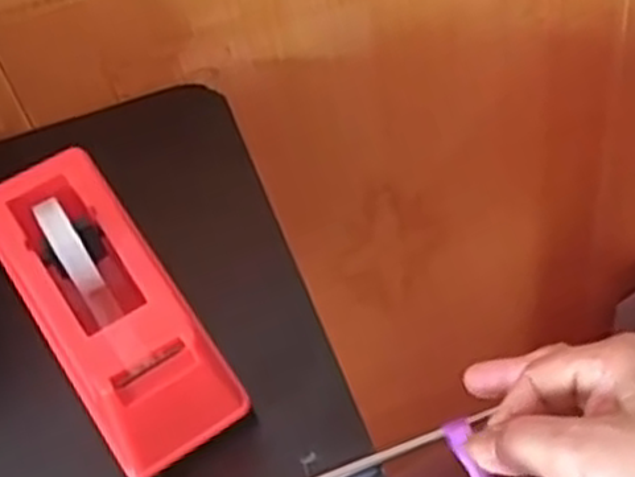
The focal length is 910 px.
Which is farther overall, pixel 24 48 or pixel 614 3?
pixel 614 3

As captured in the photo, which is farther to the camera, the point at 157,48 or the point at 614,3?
the point at 614,3

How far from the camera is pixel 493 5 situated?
2.214 ft

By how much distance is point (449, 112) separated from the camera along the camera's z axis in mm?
742

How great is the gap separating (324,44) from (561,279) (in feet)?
1.427

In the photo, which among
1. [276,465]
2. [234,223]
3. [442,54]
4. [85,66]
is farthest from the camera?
[442,54]

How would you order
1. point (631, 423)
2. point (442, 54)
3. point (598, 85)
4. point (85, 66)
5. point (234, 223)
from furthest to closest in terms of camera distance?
point (598, 85) → point (442, 54) → point (85, 66) → point (234, 223) → point (631, 423)

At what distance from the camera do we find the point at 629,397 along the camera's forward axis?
325 millimetres

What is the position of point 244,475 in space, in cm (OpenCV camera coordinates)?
(-3.2, 10.4, 41.1)

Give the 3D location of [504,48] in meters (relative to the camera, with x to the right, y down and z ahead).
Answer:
(0.147, -0.150, 0.708)

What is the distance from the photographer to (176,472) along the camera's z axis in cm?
42.4

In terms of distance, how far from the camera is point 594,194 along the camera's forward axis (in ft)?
2.918

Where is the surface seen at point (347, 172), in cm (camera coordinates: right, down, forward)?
(2.5, -5.4, 74.6)

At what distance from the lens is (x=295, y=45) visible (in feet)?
2.108

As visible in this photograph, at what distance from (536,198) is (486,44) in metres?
0.210

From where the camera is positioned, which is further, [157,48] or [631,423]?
[157,48]

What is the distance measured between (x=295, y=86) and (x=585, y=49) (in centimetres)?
25.4

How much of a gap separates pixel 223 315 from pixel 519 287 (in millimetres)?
507

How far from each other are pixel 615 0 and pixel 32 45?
439 mm

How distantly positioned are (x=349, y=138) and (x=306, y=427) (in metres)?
0.341

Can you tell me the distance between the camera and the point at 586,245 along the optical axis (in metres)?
0.942

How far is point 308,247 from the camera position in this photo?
2.543 feet

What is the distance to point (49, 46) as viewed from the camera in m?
0.580
